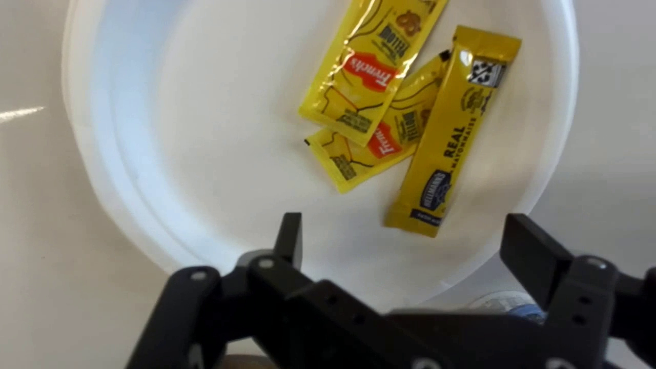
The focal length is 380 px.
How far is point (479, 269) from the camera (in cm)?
22.8
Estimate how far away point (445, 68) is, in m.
0.177
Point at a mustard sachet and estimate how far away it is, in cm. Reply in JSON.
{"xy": [376, 66], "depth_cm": 17.3}
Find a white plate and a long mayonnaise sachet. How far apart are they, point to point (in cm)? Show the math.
White plate: pixel (221, 127), depth: about 18.8 cm
Long mayonnaise sachet: pixel (453, 138), depth: about 18.7 cm
Gap across the image: about 11.6 cm
Depth gap = 18.8 - 18.7 = 0.1 cm
Total distance = sqrt(gap across the image^2 + depth gap^2) = sqrt(11.6^2 + 0.1^2) = 11.6 cm
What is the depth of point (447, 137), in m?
0.186
